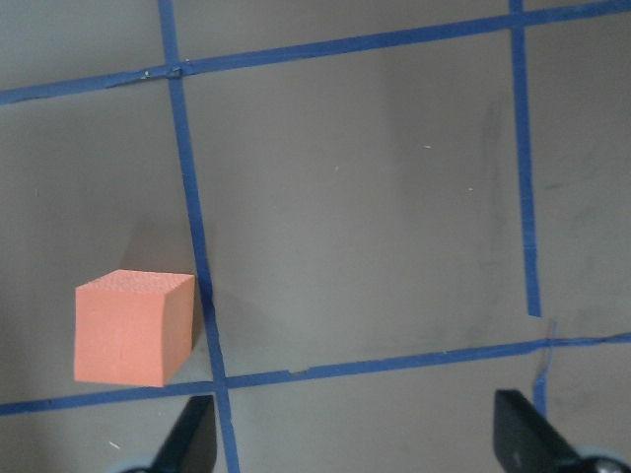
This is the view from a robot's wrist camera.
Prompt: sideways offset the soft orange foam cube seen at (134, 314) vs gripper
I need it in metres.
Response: left by 0.127

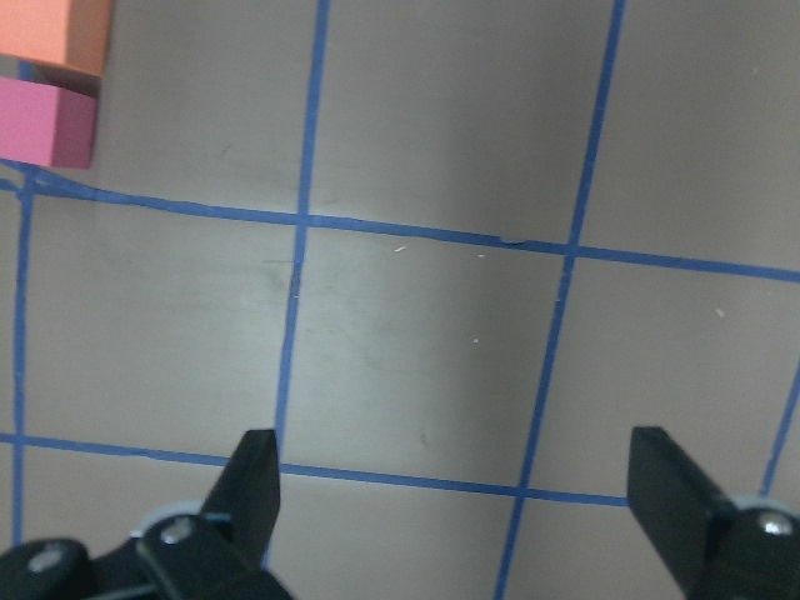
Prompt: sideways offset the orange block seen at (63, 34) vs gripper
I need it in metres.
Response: left by 0.268

